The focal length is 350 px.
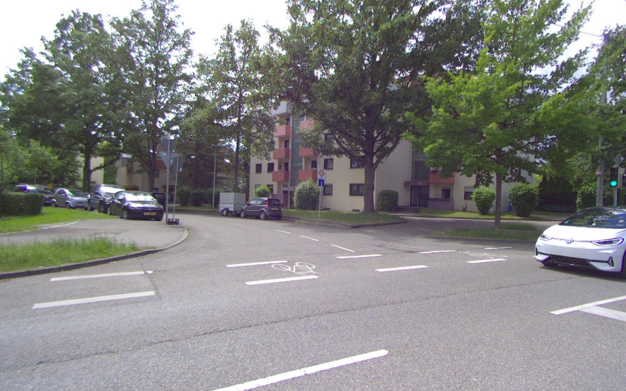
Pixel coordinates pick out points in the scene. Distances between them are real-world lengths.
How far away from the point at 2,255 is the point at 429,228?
15799mm

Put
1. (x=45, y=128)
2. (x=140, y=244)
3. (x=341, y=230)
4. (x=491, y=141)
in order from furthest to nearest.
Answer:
(x=45, y=128) > (x=341, y=230) > (x=491, y=141) > (x=140, y=244)

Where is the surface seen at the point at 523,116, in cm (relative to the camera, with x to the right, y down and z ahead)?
(834, -301, 1381)

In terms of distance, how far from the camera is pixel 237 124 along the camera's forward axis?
29.1m

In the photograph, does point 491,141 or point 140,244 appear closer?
point 140,244

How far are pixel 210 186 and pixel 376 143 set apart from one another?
20685 millimetres

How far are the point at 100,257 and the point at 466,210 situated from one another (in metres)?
29.8

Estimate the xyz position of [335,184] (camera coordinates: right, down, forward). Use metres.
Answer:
(2.42, -1.17, 36.92)

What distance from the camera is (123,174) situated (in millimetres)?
55435

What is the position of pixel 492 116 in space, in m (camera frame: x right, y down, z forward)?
(6.92, -2.91, 13.43)

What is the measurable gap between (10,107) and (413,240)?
47527 mm

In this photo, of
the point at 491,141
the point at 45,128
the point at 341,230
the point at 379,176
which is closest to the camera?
the point at 491,141

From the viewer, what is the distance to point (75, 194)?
25033mm

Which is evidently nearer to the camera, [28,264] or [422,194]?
[28,264]

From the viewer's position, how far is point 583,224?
28.7 feet

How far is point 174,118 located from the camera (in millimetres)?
36411

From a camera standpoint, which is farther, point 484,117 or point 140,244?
point 484,117

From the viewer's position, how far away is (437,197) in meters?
34.6

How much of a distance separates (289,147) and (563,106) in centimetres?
3237

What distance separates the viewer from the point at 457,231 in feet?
49.6

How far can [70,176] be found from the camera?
68697 mm

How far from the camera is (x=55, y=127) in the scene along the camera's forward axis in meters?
40.1

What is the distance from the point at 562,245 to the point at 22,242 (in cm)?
1279
